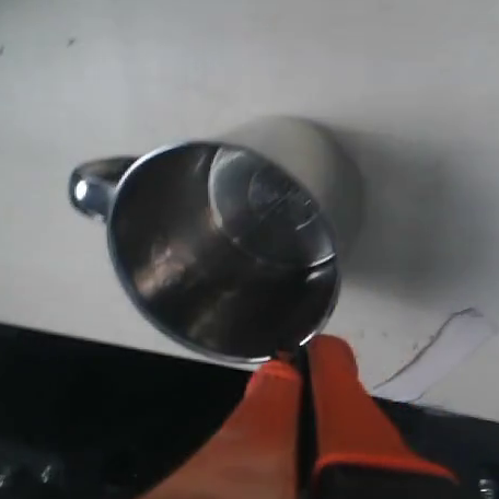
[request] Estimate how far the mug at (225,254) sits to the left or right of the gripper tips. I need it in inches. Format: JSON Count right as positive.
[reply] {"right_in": -1.5}
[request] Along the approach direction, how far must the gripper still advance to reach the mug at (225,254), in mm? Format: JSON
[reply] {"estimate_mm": 130}
